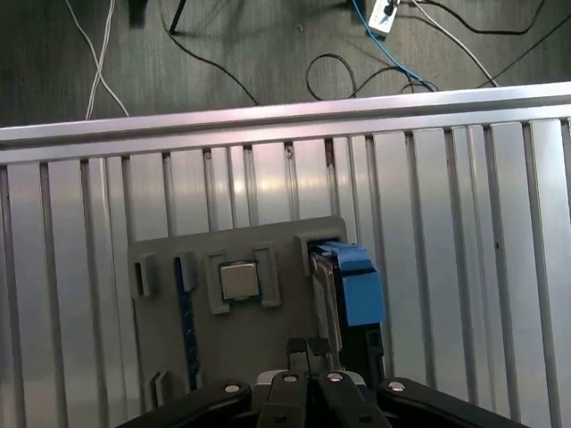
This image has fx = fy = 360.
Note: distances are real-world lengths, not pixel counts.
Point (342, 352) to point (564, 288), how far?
approx. 29.8 cm

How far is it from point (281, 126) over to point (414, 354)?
approx. 26.0 cm

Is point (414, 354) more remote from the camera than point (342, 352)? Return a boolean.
true

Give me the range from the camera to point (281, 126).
approx. 35.2 cm

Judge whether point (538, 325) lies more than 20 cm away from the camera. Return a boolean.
true

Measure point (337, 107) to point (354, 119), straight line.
approx. 2.1 cm

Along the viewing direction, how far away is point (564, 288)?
approx. 35.1 cm

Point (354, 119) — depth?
approx. 35.4 cm

